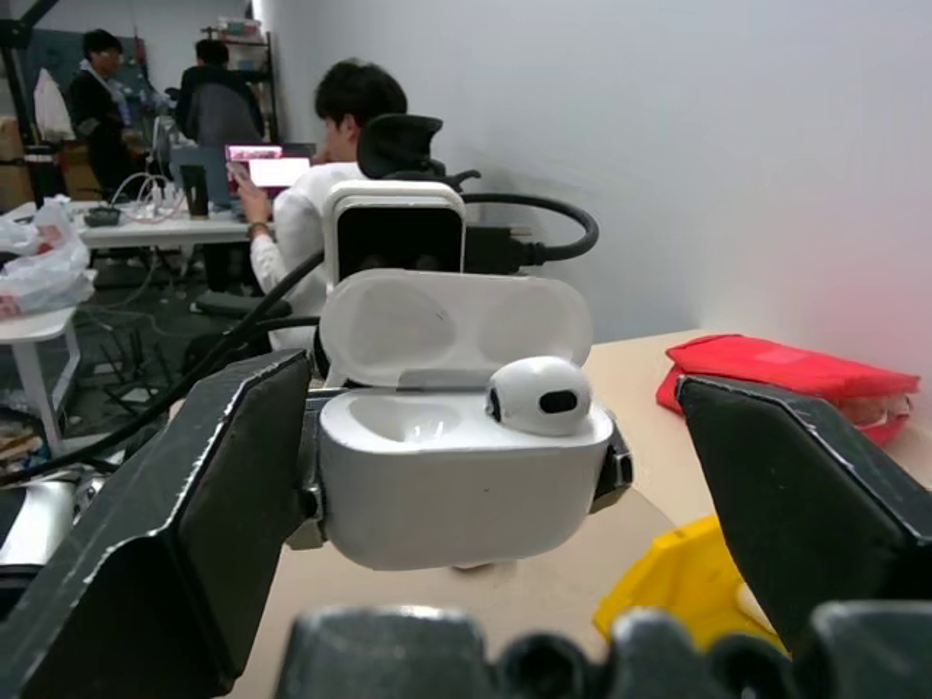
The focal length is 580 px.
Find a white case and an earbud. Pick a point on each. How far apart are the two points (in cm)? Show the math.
White case: at (431, 487), depth ≈ 9.6 cm
Earbud: at (539, 393), depth ≈ 10.0 cm
Offset across the image ≈ 2.4 cm
Depth offset = 10.0 - 9.6 = 0.4 cm
Distance = √(offset across the image² + depth offset²) = √(2.4² + 0.4²) = 2.4 cm
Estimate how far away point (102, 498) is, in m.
0.06
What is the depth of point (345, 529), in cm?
9.8
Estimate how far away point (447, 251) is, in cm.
20.7
